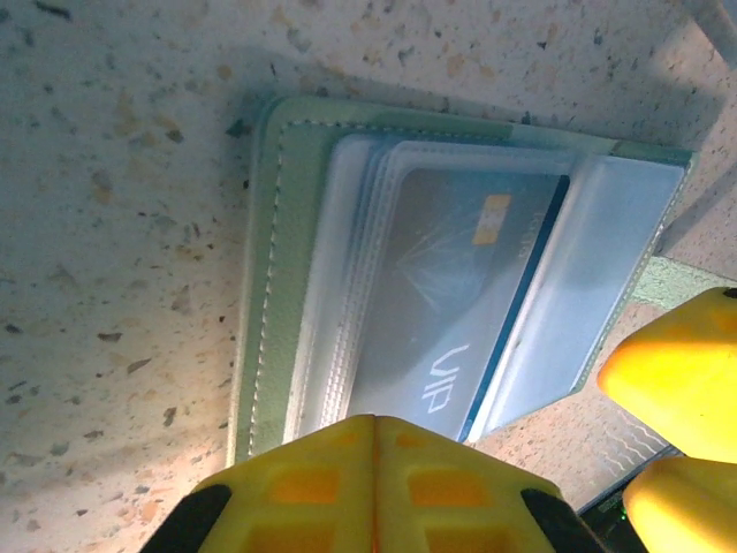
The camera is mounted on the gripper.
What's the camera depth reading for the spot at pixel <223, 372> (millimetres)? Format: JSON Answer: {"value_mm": 86}
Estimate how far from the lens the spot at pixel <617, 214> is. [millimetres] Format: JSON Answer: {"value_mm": 132}
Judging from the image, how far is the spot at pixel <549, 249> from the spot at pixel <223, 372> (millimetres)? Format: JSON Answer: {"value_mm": 86}
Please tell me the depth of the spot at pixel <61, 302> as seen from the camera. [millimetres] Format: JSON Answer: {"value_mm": 63}
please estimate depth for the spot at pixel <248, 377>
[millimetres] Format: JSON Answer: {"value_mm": 81}
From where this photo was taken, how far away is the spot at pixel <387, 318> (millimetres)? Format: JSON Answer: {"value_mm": 89}
